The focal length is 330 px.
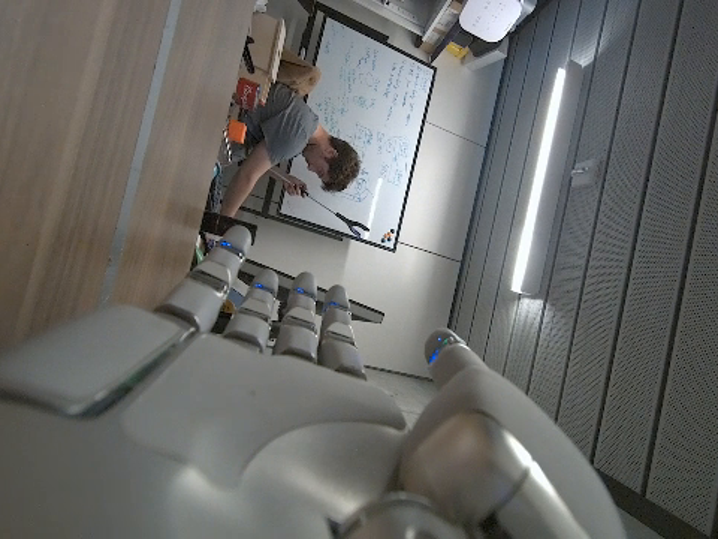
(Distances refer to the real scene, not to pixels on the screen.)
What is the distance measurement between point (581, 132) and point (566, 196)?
13.23 inches

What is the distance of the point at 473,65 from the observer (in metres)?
2.589

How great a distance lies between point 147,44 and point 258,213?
1817mm

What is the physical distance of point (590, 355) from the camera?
1501 mm

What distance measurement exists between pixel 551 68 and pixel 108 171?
267.4cm

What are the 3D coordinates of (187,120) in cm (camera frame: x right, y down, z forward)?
(-17.6, -14.1, 34.7)

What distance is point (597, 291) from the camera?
1535mm

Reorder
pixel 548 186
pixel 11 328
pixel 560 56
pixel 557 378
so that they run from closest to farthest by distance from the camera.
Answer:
pixel 11 328 < pixel 557 378 < pixel 548 186 < pixel 560 56

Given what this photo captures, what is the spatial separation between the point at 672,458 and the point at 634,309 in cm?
51.7

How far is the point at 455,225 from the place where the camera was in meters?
2.629

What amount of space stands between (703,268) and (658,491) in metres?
0.751

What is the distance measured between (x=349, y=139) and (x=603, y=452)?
1.976m

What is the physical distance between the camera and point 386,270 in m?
2.473

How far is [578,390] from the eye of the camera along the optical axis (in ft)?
4.966

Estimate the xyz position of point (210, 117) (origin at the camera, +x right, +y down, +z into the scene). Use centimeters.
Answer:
(-18.7, -17.6, 42.4)

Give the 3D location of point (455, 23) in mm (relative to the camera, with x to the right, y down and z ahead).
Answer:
(639, -1502, 2225)

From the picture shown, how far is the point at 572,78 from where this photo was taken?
6.199 feet

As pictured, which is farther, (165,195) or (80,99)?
(165,195)

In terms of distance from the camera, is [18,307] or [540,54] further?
[540,54]

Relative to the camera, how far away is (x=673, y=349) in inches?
47.36

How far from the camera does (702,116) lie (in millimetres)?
1292

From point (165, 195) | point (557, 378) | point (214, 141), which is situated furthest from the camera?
point (557, 378)

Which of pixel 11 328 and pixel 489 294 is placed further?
pixel 489 294
